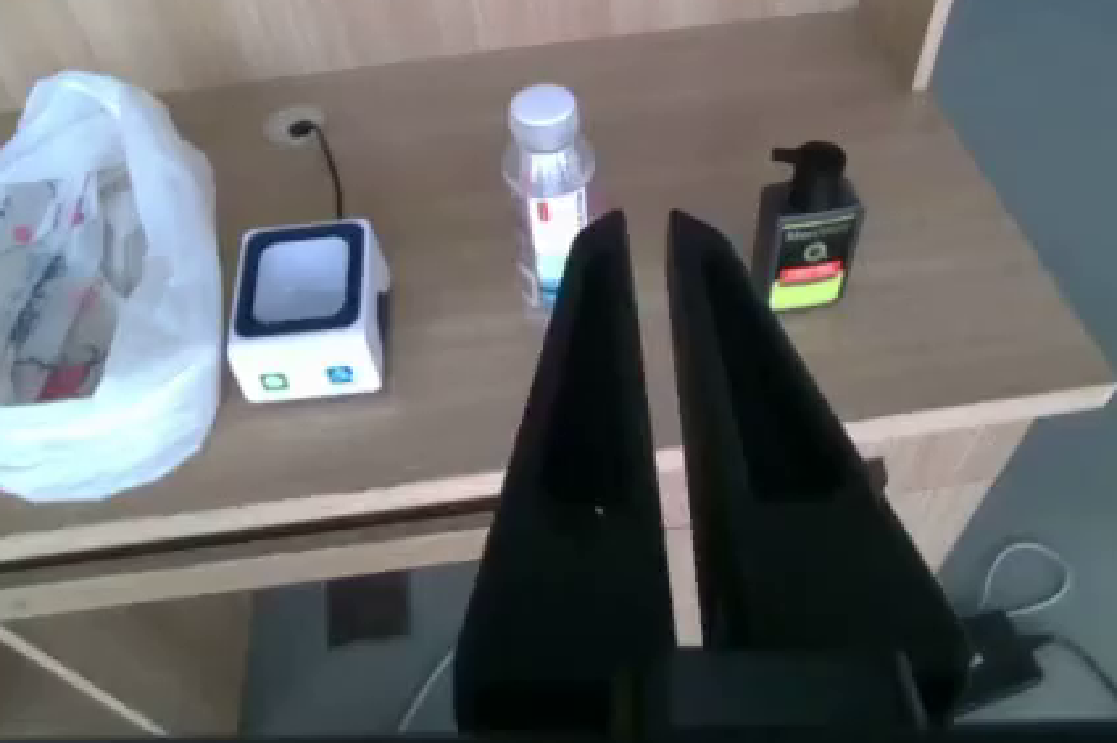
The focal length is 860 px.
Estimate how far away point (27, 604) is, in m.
0.660
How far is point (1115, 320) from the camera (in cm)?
164.6
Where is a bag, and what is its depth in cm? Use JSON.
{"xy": [56, 288], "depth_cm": 67.3}
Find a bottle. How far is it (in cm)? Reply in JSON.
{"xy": [549, 154], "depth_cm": 49.3}
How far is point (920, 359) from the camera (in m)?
0.606
